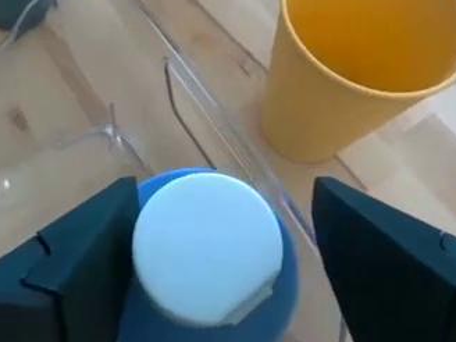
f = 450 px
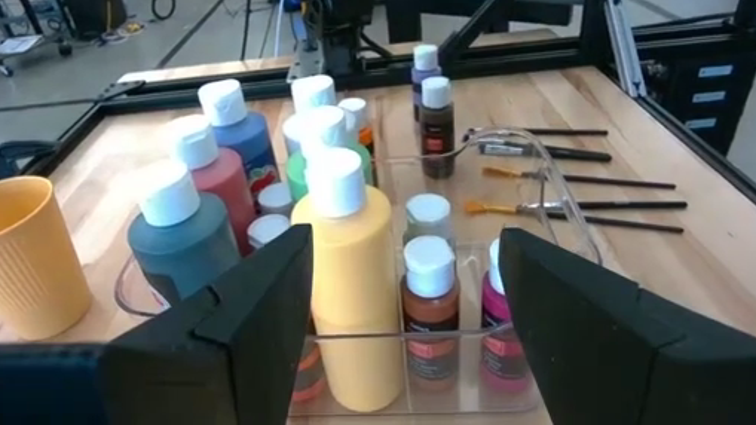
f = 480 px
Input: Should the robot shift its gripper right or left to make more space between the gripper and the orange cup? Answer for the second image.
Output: Right
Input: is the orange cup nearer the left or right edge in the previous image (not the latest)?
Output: Right
